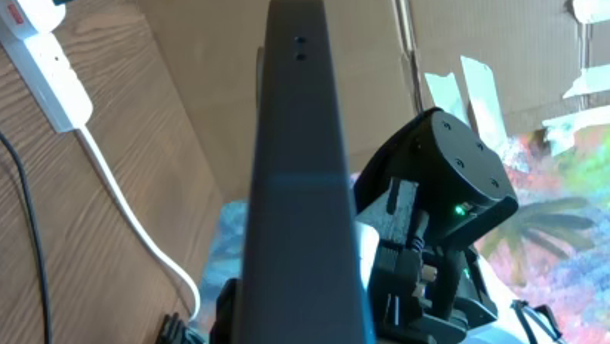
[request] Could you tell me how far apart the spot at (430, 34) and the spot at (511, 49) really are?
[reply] Approximately 154 mm.
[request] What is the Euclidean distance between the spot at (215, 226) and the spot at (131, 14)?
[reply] Just about 403 mm.
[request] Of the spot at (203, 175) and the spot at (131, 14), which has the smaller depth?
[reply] The spot at (131, 14) is in front.
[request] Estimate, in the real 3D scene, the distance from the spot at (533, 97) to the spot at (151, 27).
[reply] Somewhere around 723 mm.
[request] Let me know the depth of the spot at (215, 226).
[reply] Depth: 940 mm.
